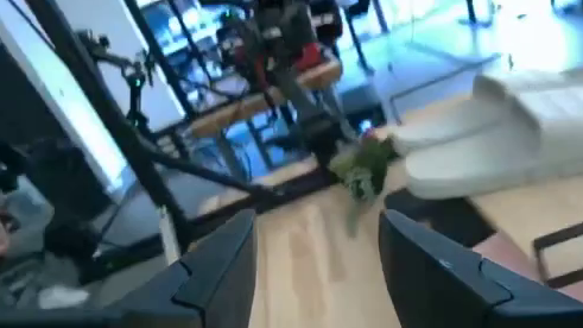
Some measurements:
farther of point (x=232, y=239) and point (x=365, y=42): point (x=365, y=42)
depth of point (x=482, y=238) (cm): 51.4
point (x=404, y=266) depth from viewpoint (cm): 9.0
